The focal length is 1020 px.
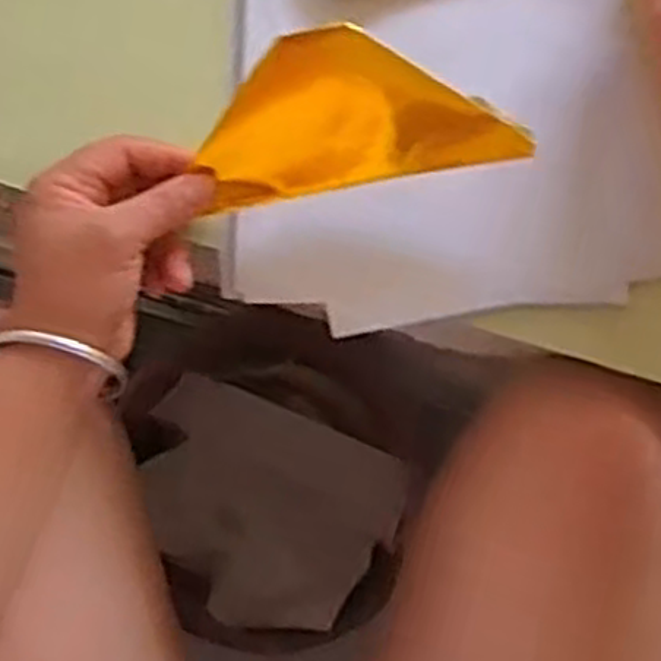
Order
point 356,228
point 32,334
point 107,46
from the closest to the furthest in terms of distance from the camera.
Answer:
1. point 32,334
2. point 356,228
3. point 107,46

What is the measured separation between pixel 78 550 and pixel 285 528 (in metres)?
0.29

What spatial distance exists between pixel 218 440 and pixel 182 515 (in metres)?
0.06

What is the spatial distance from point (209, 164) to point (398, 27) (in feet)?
0.43

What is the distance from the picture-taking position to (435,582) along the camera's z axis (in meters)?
0.53

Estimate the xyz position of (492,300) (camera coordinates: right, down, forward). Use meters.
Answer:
(0.079, -0.015, 0.500)

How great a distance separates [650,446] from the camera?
0.50 m

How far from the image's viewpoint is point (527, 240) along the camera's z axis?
50.4cm

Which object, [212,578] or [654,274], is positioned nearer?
[654,274]

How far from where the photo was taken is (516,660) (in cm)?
49.7

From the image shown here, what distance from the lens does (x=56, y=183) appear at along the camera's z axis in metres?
0.47

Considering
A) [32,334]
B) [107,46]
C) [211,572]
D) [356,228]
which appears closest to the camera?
[32,334]

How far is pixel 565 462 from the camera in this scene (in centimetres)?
50.6

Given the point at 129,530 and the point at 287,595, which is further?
the point at 287,595

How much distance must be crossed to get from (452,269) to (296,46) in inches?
5.29

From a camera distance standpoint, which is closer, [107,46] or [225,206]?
[225,206]

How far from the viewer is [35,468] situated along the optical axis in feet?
1.52

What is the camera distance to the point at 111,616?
1.711 feet

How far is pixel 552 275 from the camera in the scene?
19.73 inches

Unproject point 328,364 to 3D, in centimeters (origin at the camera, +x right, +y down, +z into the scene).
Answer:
(-0.2, 2.7, 82.3)

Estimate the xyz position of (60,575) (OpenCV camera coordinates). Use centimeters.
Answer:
(-13.0, 11.8, 49.6)

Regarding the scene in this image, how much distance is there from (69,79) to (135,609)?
0.31 m

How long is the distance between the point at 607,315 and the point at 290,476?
342 mm
